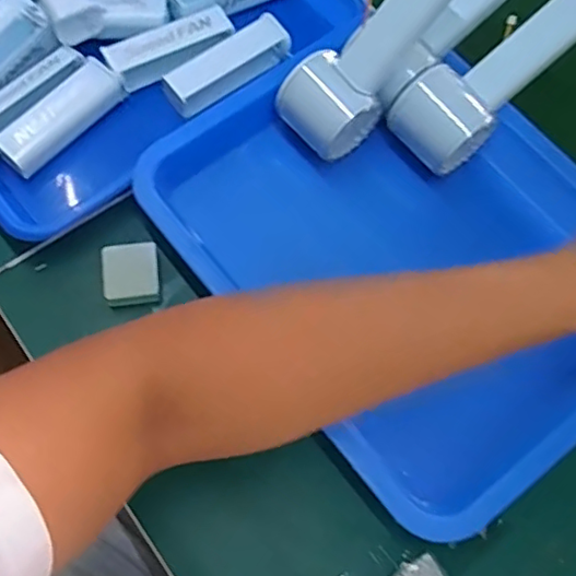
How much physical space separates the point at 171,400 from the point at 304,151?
0.27 metres

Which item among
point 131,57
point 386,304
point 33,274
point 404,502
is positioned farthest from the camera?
point 131,57

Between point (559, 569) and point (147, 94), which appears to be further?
point (147, 94)

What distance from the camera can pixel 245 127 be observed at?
488 mm

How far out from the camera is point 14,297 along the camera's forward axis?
439 millimetres

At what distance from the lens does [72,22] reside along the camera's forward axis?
48.0cm

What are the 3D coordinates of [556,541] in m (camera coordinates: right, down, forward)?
(0.169, 0.160, 0.406)

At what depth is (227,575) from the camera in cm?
38.8

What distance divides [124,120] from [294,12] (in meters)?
0.18

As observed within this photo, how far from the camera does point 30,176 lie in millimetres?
465

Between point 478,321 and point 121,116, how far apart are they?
0.33 meters

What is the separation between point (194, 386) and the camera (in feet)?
0.95

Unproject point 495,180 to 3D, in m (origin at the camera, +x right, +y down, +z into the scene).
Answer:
(0.155, -0.079, 0.496)

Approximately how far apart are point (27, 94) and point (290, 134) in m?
0.20

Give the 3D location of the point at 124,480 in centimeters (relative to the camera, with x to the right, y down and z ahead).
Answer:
(-7.2, 8.4, 26.9)

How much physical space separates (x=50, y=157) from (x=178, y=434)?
27.8 centimetres

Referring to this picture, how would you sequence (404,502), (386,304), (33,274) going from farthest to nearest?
(33,274) → (404,502) → (386,304)

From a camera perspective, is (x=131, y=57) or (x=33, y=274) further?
(x=131, y=57)

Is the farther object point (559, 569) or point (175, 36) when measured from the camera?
point (175, 36)

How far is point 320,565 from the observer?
1.292 ft

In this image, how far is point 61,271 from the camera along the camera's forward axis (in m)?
0.45

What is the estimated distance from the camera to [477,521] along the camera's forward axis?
0.37 m

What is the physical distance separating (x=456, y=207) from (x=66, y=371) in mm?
343
